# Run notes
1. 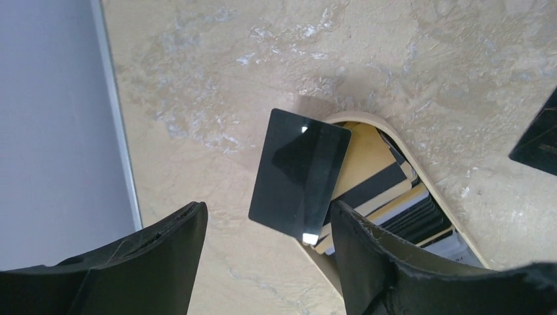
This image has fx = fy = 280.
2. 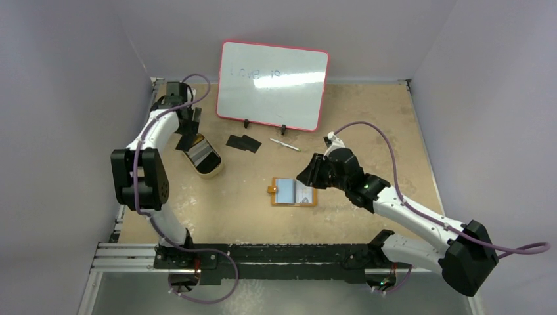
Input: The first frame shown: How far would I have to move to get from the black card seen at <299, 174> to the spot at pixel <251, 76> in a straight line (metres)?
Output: About 0.092 m
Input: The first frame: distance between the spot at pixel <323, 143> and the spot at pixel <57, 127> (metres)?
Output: About 0.250 m
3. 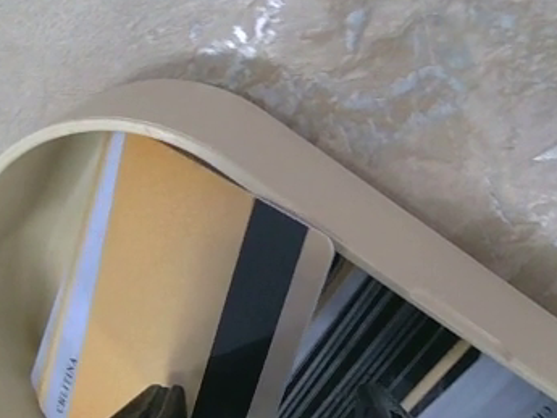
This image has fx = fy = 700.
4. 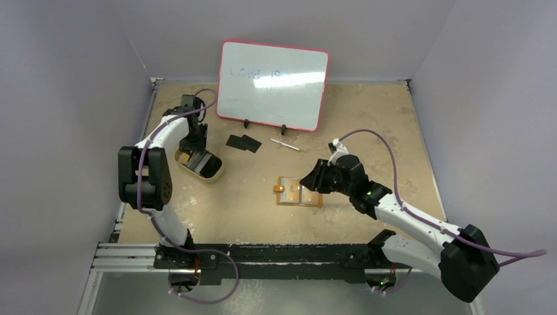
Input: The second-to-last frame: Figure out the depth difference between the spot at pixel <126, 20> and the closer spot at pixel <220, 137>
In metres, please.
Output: About 0.032 m
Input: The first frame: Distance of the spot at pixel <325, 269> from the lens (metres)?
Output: About 0.214 m
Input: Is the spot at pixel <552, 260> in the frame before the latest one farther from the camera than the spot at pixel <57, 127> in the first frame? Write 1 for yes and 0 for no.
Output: 0
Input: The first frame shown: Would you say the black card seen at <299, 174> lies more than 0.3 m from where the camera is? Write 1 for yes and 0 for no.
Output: 0
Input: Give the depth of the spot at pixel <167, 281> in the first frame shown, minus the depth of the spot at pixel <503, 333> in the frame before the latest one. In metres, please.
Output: -0.047 m
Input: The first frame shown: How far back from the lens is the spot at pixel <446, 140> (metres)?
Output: About 0.201 m
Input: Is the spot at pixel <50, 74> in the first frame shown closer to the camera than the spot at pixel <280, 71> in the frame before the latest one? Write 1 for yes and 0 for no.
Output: 0
